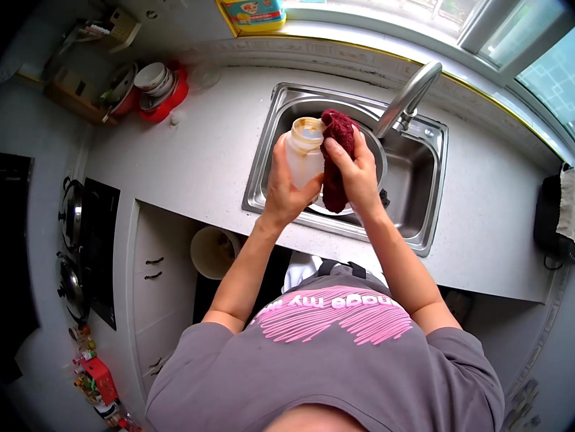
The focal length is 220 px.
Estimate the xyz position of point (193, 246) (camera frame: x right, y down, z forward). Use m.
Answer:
(-0.538, 0.170, 1.183)

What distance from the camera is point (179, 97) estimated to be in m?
0.701

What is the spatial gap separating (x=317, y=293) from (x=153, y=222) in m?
0.930

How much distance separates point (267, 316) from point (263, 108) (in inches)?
24.38

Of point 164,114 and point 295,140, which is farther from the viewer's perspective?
point 164,114

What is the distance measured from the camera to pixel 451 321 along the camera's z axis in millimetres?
229

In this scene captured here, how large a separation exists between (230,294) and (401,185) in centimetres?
67.8

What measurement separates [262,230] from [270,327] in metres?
0.158

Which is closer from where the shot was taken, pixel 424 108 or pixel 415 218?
pixel 424 108

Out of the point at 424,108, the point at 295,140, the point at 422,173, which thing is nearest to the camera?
the point at 295,140

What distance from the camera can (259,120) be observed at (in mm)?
648

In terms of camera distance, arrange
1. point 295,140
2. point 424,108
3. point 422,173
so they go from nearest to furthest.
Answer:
point 295,140 → point 424,108 → point 422,173

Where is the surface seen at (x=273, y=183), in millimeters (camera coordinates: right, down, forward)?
(-21, -47, 317)

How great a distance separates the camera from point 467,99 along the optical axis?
45.2 cm

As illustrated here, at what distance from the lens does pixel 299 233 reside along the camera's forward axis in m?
0.625

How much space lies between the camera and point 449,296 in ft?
3.260

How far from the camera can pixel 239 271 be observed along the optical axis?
0.358 meters

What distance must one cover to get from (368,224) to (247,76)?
67.2 centimetres

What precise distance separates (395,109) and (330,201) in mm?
182

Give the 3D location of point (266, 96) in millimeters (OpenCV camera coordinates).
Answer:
(-73, -391, 654)

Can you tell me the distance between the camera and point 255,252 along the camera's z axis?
350 millimetres

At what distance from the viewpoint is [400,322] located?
0.676ft
